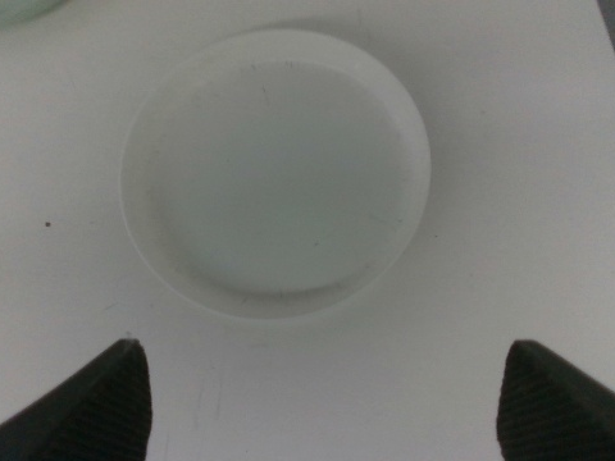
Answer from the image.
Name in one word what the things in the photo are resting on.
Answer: table
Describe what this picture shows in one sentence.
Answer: A shallow, round white dish sits on a pale surface, with two dark gripper fingers at the bottom corners and part of a pale greenish object at the top left.
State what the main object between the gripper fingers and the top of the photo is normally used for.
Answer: holding food
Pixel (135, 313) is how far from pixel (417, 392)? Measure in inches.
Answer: 6.8 inches
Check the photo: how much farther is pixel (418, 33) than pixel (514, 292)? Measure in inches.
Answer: 2.0 inches
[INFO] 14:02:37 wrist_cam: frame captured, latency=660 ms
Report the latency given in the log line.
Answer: 660 ms
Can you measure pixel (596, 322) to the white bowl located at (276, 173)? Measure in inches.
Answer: 8.2 inches
